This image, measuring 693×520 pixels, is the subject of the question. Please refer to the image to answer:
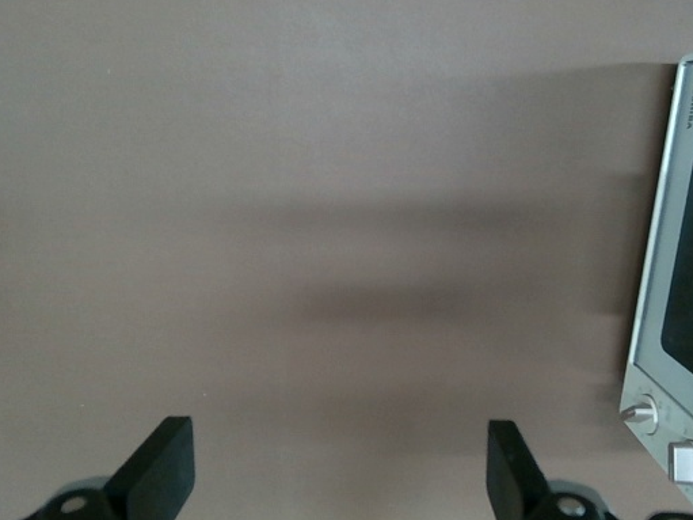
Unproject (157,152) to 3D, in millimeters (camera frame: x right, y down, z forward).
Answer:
(-182, -104, 514)

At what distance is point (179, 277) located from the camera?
1.791ft

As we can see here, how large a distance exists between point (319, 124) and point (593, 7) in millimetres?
279

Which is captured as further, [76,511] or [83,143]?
[83,143]

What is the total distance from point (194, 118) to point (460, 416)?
415 mm

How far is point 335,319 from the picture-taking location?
0.551 m

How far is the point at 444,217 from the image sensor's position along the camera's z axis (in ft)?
1.700

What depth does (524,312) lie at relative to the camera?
21.27 inches

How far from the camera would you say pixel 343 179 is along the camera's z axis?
1.683 ft

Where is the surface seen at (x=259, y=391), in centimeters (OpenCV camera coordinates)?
(-9.3, 14.1, 57.5)

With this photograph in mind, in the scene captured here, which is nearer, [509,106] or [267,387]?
[509,106]

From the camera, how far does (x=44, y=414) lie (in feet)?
1.941

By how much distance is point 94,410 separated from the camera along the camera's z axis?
0.588m

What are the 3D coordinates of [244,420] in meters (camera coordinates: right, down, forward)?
(-0.110, 0.175, 0.585)

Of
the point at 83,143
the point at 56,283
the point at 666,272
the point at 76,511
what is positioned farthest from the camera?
the point at 56,283

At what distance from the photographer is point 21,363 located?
0.577 meters

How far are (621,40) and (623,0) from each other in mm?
35

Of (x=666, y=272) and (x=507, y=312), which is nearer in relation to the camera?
(x=666, y=272)

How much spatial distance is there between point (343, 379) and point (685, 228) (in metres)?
0.364

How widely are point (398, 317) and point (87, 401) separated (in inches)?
13.68

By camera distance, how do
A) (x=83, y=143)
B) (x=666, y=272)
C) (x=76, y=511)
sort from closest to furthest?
1. (x=76, y=511)
2. (x=666, y=272)
3. (x=83, y=143)

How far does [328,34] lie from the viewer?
1.573ft

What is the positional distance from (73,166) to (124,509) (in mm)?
487
